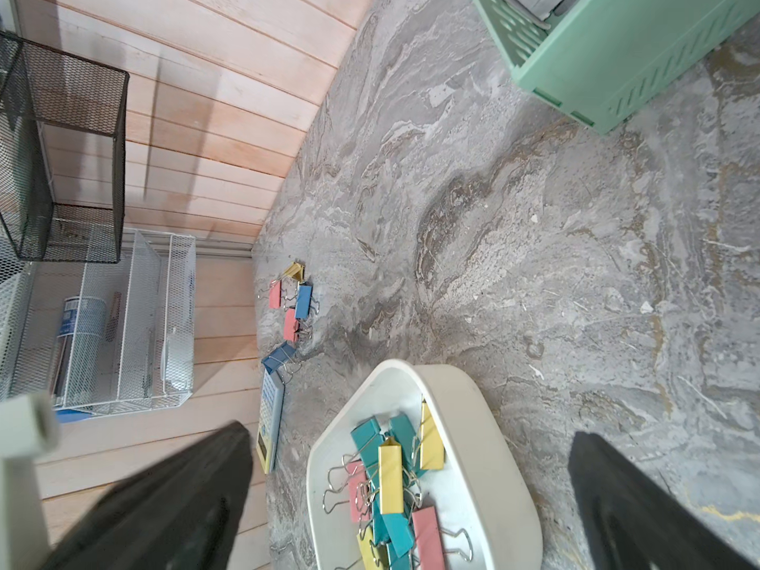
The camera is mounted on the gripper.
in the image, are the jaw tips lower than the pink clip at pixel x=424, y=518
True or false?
False
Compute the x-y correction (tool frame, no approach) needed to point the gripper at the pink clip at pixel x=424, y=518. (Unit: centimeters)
right: 0.8 and down: 24.0
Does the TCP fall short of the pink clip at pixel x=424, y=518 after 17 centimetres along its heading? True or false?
False
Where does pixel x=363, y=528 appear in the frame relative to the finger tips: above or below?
Below
